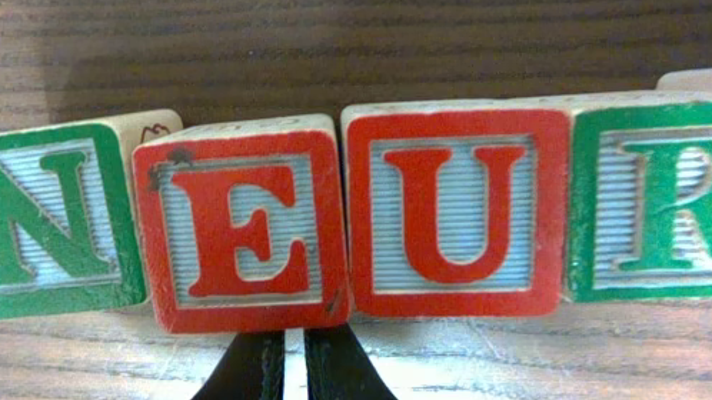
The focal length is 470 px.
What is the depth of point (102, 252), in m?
0.07
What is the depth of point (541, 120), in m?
0.06
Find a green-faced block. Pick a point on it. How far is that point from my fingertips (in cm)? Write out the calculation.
Where the fingertips would meet: at (286, 321), depth ~ 9.5 cm
Green-faced block: at (37, 180), depth ~ 7.0 cm
Ahead = object depth - fingertip depth = 7.0 - 9.5 = -2.5 cm
Right of the fingertips ~ -3.7 cm
Down from the fingertips ~ -3.0 cm
Straight-line distance = sqrt(ahead**2 + right**2 + down**2) = sqrt((-2.5)**2 + (-3.7)**2 + (-3.0)**2) = 5.4 cm
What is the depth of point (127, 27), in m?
0.10
